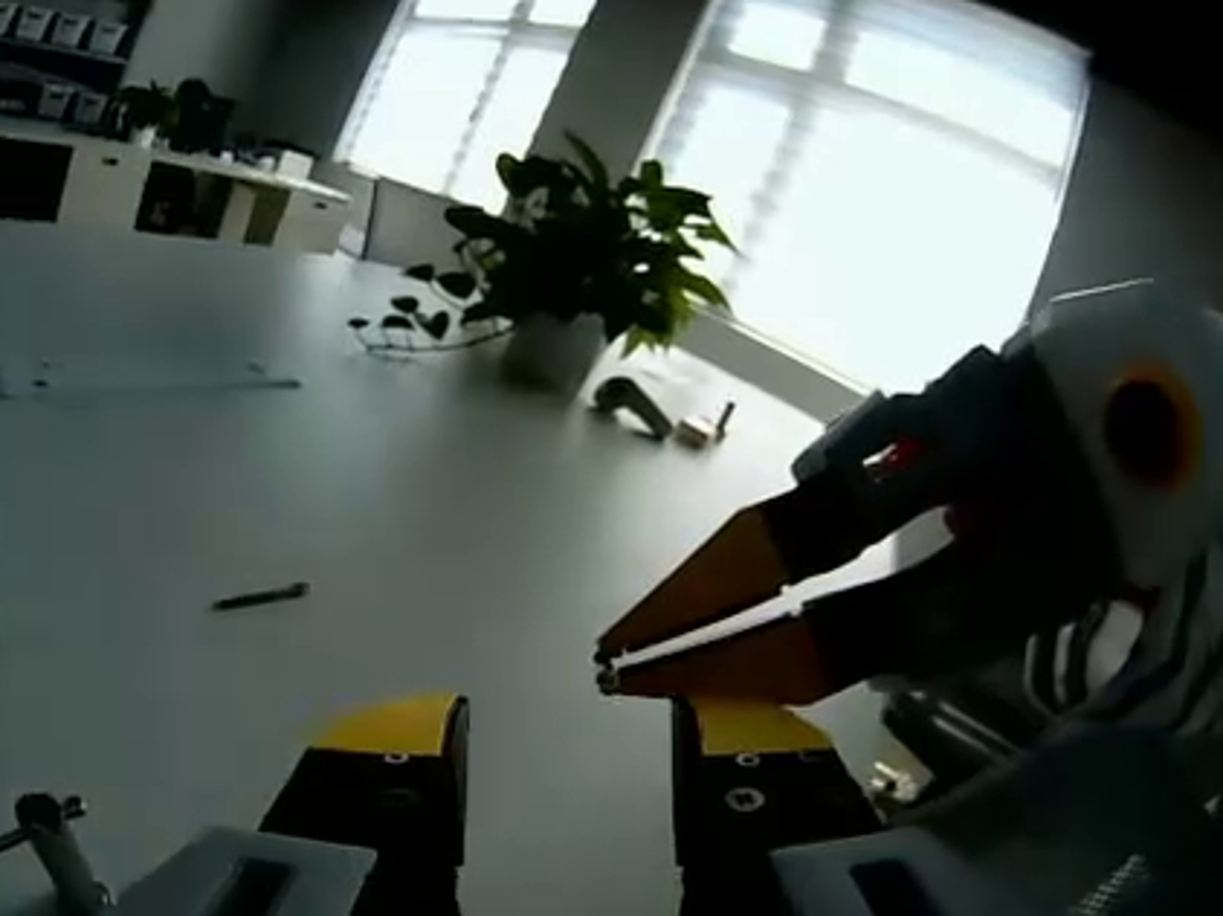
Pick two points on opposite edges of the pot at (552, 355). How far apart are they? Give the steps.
Actual size ~ 13.3 cm
Edges: (505, 356), (598, 356)
Size in pixels = 598 - 505 = 93 px
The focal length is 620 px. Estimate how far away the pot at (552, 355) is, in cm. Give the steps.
Depth = focal length * actual size / size in pixels = 620 * 13.3 / 93 = 88.7 cm
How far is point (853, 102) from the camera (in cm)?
209.7
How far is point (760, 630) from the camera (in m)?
0.128
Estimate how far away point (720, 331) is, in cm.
243.9
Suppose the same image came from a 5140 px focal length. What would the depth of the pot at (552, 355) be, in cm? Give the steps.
Depth = focal length * actual size / size in pixels = 5140 * 13.3 / 93 = 735.1 cm
